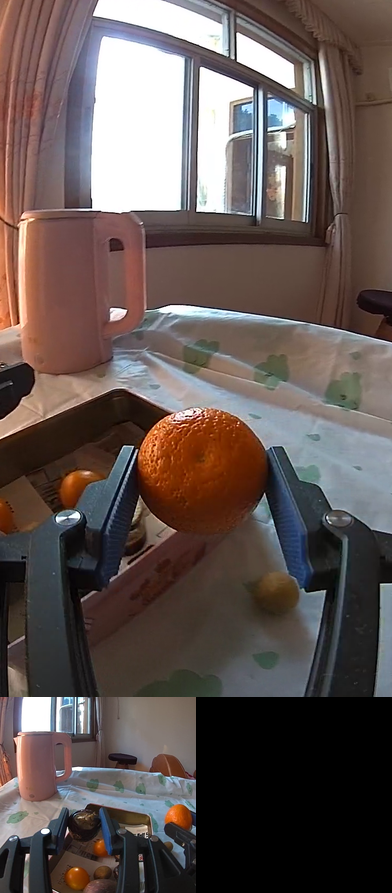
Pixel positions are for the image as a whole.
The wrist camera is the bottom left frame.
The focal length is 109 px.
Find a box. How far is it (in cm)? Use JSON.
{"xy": [131, 818], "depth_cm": 22.4}
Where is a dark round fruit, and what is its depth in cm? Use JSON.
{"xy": [84, 828], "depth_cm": 10.1}
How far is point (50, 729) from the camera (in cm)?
128.3
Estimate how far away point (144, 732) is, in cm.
196.8
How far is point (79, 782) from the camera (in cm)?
40.6
